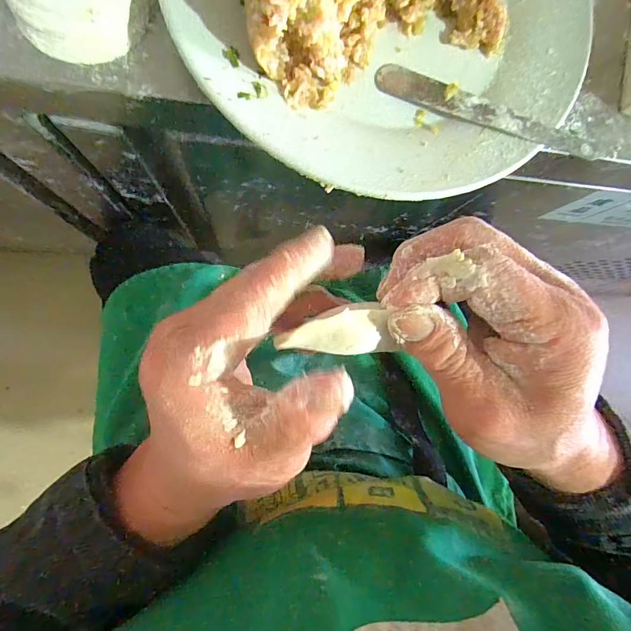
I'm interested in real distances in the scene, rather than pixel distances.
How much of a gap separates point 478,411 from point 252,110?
207mm

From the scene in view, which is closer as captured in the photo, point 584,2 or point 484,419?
point 484,419

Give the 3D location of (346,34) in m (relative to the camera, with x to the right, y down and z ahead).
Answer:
(0.020, -0.184, 0.256)

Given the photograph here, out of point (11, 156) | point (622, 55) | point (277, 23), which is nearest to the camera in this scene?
point (277, 23)

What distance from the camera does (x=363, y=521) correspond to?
0.653 feet

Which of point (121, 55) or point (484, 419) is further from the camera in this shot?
point (121, 55)

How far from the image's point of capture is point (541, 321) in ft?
0.47

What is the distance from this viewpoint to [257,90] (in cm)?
24.2

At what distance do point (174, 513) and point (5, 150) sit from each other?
0.37m

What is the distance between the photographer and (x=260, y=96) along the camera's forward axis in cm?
24.1

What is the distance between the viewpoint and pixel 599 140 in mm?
304

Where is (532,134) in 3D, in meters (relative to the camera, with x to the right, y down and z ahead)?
(0.146, -0.122, 0.262)

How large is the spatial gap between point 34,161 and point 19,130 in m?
0.07

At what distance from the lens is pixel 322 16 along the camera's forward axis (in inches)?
8.76

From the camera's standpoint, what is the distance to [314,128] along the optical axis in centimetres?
24.9

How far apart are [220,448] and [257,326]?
2.10 inches

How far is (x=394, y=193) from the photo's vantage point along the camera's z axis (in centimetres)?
24.3

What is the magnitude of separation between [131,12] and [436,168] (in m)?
0.22

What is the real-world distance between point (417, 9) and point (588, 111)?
15.8 centimetres

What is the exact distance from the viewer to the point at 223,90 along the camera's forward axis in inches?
9.11

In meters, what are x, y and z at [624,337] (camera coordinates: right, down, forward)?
(1.118, 0.080, 1.412)

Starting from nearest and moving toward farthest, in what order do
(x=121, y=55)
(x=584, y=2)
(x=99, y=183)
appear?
(x=121, y=55) → (x=584, y=2) → (x=99, y=183)

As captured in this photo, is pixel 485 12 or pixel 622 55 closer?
pixel 485 12
